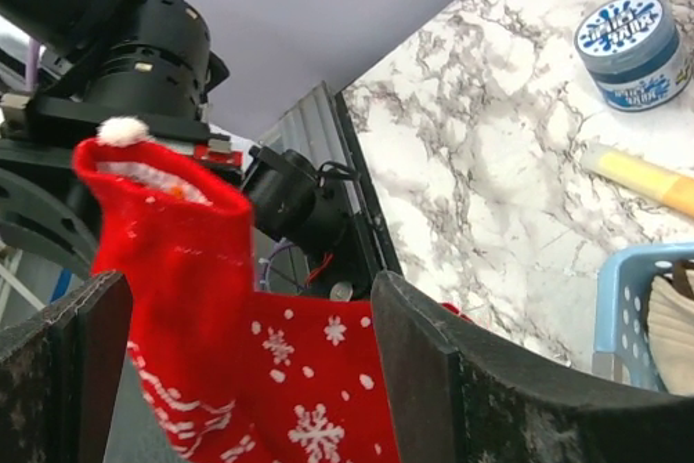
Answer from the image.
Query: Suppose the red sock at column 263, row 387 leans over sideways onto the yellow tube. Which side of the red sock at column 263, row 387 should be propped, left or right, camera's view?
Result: right
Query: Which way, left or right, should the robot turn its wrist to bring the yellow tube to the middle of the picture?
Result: right
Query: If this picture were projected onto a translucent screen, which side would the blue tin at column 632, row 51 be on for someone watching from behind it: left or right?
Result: left
